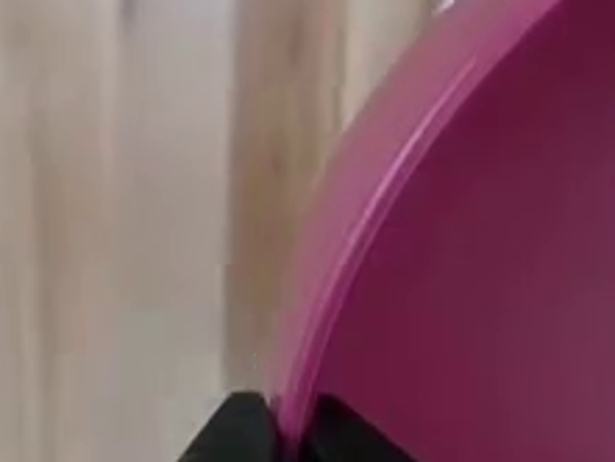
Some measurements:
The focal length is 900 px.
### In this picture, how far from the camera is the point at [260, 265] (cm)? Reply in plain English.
In camera coordinates, the point at [260, 265] has a depth of 34.9 centimeters.

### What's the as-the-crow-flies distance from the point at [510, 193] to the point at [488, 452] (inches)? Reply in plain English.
Measured point to point, the point at [510, 193] and the point at [488, 452] are 1.6 inches apart.

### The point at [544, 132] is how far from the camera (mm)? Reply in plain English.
From the viewpoint of this photo, the point at [544, 132] is 128 millimeters away.

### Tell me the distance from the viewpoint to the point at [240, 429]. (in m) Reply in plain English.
From the lens, the point at [240, 429] is about 0.093 meters away.

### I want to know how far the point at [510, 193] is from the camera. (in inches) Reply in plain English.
From the lens, the point at [510, 193] is about 5.1 inches away.

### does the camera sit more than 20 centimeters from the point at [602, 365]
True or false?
false

